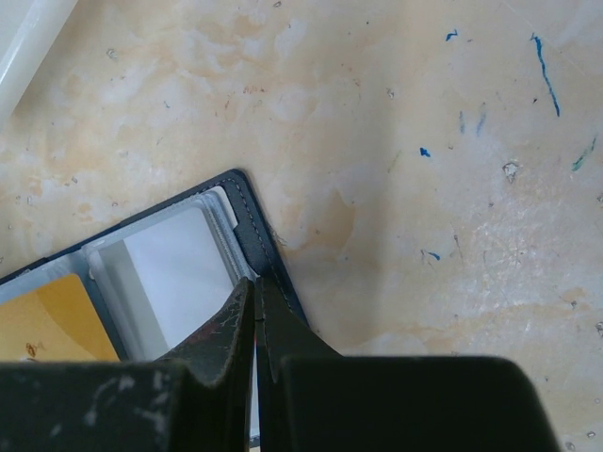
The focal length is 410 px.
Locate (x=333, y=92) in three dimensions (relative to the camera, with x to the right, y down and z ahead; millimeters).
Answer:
(10, -45, 138)

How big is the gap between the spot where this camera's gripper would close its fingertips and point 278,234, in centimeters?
2.0

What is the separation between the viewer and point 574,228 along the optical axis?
12.9 cm

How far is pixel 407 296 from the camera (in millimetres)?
145

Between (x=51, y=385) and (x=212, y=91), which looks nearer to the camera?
(x=51, y=385)

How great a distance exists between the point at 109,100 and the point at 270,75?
0.068m

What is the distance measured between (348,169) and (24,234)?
0.501 feet

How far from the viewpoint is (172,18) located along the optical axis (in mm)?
146

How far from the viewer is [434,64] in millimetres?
130

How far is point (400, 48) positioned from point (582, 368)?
11.8 centimetres

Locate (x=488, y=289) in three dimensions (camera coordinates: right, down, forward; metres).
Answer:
(0.061, 0.021, 0.138)

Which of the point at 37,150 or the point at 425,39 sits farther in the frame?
the point at 37,150

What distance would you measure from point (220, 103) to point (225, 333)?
90mm

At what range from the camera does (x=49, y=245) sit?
0.177 m

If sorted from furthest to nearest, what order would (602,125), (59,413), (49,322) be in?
(49,322)
(602,125)
(59,413)

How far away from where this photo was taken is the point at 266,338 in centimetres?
8.8

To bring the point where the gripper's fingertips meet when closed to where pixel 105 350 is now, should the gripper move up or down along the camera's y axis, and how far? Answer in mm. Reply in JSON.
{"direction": "down", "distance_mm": 29}

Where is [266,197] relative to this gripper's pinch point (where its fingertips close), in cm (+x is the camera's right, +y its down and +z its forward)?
(0.3, -3.2, 0.2)

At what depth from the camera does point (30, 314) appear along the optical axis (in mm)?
145

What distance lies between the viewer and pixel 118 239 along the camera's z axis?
0.161 meters

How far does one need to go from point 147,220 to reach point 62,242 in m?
0.051

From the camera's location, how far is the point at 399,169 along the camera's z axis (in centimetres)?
13.8

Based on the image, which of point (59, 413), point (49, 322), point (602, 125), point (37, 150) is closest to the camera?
point (59, 413)

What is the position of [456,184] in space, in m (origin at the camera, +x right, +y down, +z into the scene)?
(0.049, -0.013, 0.135)

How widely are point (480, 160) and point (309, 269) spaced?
0.067 m

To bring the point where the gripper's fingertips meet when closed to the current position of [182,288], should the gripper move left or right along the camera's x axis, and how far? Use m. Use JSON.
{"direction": "left", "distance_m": 0.031}

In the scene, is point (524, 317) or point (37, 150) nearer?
point (524, 317)
